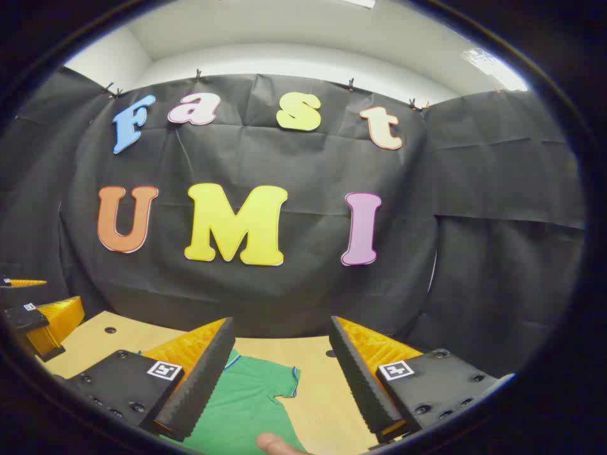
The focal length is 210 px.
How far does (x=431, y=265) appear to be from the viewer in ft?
2.685

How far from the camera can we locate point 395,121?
0.855 metres

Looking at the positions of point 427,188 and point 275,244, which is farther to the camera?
point 427,188

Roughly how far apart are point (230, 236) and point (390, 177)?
703 millimetres

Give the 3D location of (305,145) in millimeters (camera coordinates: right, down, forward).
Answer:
(14, -377, 765)

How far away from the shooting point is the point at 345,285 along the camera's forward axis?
0.758 m

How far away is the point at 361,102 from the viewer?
2.763 ft

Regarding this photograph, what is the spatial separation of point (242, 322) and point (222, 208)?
1.614 feet

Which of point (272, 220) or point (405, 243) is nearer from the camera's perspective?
point (272, 220)

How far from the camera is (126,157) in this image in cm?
55.4

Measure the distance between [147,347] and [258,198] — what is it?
2.438 ft

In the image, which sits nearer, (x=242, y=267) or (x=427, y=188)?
(x=242, y=267)

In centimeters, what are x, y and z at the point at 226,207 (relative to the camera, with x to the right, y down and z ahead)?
(-26.7, -8.0, 66.5)

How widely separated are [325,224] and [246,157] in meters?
0.410

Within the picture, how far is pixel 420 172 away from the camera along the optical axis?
0.845 m

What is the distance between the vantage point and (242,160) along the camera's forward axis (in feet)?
2.291

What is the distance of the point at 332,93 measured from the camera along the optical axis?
2.667ft

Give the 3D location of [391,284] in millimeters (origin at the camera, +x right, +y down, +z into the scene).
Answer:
(394, 275, 803)

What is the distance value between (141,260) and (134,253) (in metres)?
0.045

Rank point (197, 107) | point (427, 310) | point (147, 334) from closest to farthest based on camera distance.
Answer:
point (147, 334), point (197, 107), point (427, 310)

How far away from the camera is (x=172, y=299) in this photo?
59.7 centimetres

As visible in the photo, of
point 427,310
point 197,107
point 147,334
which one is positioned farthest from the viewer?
point 427,310

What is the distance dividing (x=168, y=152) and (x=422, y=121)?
130.6 centimetres
